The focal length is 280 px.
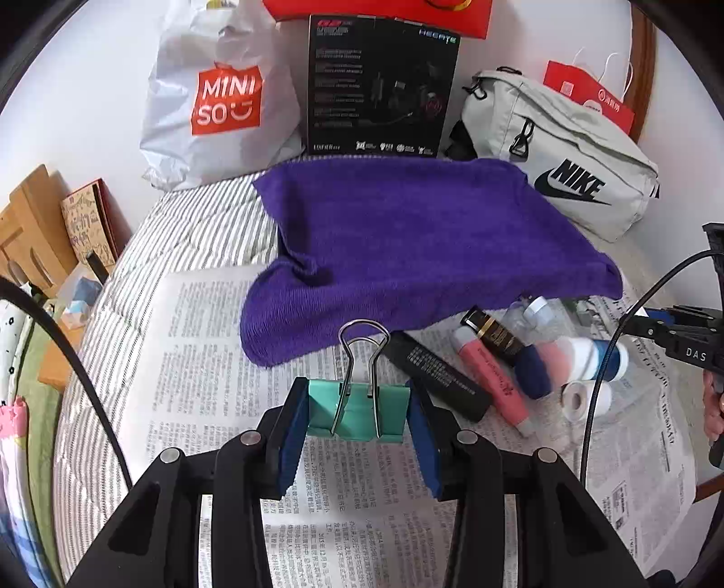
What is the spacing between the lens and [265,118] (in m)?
0.262

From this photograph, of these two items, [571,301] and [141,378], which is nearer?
[141,378]

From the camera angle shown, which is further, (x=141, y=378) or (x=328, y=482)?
(x=141, y=378)

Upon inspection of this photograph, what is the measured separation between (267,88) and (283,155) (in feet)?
0.407

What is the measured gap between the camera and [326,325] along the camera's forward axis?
0.170 m

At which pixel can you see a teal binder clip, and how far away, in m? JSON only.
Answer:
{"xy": [356, 415], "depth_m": 0.106}

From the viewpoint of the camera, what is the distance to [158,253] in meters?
0.233

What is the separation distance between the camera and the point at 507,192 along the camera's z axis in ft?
1.060

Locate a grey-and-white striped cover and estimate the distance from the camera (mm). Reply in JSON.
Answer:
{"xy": [190, 235], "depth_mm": 252}

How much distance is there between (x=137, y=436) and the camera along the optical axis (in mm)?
125

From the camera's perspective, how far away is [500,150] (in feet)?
1.055

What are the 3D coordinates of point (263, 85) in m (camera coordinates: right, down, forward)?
(-0.104, -0.251, 0.214)

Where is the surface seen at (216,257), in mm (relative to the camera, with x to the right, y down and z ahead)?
(-132, -53, 231)

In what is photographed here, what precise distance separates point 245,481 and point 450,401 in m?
0.128

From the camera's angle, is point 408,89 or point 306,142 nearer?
point 408,89

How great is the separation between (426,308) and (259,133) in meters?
0.294

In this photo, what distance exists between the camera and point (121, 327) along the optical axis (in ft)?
0.577

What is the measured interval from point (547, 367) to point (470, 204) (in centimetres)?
23.2

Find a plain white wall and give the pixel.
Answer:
(91, 91)

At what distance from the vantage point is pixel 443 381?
0.158 meters
